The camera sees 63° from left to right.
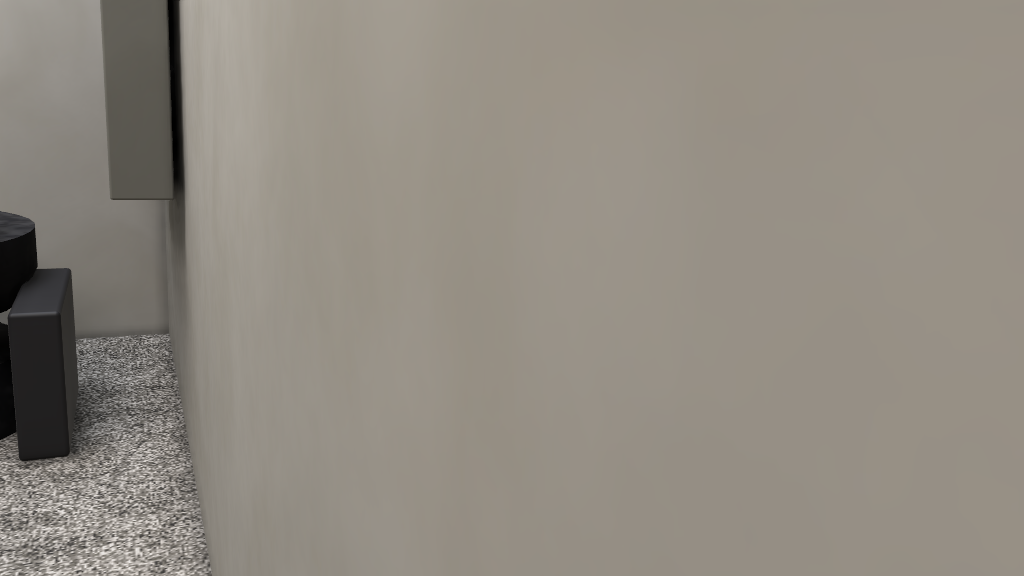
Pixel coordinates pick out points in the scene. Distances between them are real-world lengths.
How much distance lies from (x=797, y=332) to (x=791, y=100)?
1.62 inches

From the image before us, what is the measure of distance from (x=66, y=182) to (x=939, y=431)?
2848mm

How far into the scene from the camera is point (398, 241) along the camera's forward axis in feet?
1.205

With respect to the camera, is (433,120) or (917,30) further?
(433,120)

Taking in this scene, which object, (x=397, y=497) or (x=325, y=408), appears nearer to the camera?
(x=397, y=497)

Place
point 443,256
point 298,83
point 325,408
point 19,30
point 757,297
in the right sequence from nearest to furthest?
point 757,297 → point 443,256 → point 325,408 → point 298,83 → point 19,30

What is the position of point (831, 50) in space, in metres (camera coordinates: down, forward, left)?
(-0.040, 0.139, -0.053)

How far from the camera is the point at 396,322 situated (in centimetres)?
37.5

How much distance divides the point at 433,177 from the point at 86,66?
2.596 m

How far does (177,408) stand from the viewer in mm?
2182

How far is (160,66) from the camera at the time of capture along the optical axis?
65.00 inches

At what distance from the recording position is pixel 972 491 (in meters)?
0.119

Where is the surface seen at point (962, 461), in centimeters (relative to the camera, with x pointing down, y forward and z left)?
(2.5, 12.0, -6.5)

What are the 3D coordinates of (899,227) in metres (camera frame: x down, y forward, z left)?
(-0.009, 0.128, -0.060)

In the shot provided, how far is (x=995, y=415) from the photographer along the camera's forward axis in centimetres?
11.5

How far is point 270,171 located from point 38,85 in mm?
2211

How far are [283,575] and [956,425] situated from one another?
2.249 feet

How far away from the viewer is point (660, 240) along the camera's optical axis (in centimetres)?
18.6

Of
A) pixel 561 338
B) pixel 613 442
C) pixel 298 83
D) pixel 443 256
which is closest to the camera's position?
pixel 613 442

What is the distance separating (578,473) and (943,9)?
146 millimetres

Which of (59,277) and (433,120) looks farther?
(59,277)

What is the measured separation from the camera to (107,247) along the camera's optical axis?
2651 mm

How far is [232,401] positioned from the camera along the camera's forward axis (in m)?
1.035
